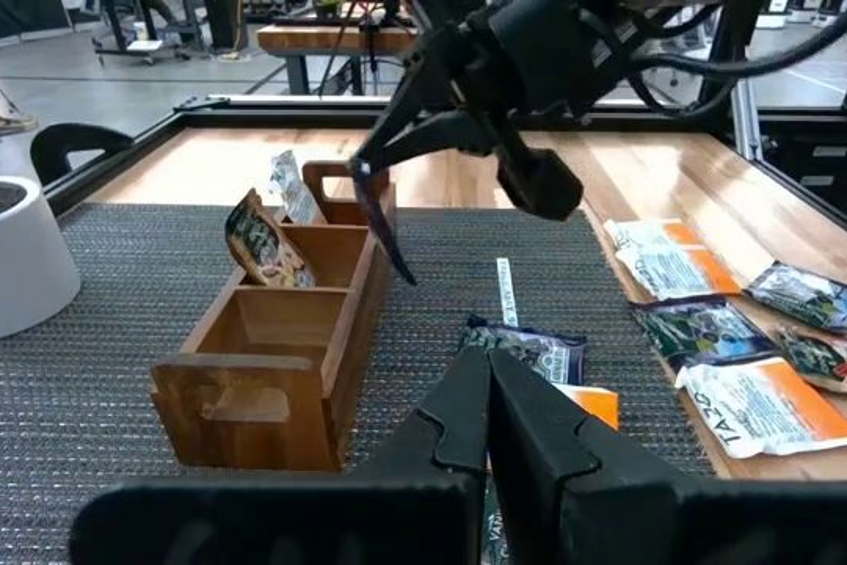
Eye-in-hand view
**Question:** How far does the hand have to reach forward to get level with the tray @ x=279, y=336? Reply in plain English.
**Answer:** Projected onto the approach axis, the distance from the fingertips to the tray @ x=279, y=336 comes to 18.0 centimeters.

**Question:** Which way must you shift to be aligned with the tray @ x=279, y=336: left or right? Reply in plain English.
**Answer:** Horizontally, the tray @ x=279, y=336 is offset from the gripper to the left.

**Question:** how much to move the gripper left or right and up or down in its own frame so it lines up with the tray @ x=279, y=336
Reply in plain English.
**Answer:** To center the tray @ x=279, y=336 on the tool axis, the gripper moves 11.2 centimeters left and 7.7 centimeters down.

